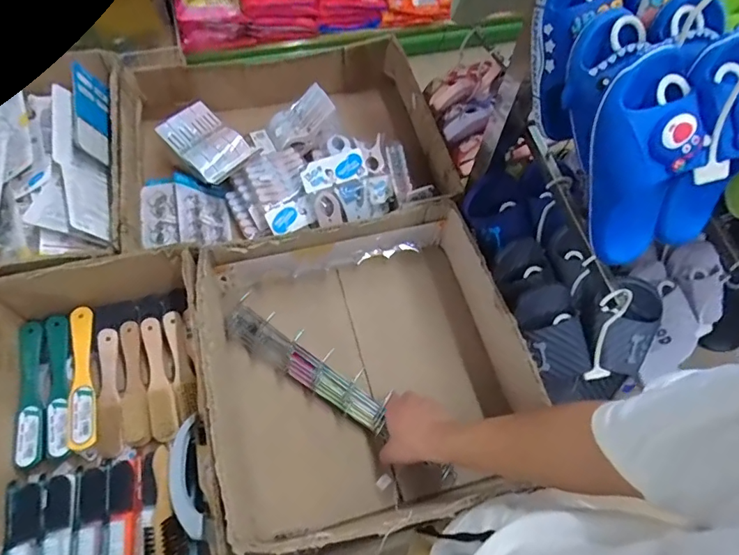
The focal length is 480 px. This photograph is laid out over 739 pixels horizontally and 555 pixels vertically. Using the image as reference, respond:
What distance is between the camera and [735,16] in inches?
19.73

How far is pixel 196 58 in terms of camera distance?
2076 millimetres

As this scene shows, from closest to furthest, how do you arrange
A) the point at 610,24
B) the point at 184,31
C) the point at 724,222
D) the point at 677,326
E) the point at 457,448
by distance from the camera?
the point at 610,24 < the point at 457,448 < the point at 724,222 < the point at 677,326 < the point at 184,31

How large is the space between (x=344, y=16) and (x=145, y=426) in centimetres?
208.9

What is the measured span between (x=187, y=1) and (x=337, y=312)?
183.6 cm

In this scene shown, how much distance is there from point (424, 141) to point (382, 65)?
24.9cm

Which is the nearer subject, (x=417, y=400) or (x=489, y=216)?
(x=417, y=400)

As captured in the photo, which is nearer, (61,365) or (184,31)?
(61,365)

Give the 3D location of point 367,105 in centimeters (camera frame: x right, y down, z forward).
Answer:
(-0.6, -40.8, 113.7)

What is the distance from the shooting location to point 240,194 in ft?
3.01

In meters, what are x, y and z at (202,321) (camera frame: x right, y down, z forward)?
(-0.233, 0.061, 0.669)

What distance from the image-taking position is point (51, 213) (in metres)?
0.80

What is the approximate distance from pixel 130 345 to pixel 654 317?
31.93 inches

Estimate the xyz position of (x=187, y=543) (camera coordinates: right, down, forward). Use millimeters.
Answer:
(-240, 350, 631)

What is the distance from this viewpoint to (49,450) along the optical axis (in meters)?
0.68

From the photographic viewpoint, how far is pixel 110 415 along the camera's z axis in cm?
71.0

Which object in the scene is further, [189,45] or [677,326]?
[189,45]

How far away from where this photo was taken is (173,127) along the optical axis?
0.94m

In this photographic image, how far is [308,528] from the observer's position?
0.67 metres

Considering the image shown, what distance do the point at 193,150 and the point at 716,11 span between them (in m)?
0.82

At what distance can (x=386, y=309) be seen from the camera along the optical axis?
858 mm

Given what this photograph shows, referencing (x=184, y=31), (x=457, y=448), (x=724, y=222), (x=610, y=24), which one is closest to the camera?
(x=610, y=24)

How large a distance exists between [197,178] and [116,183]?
169mm
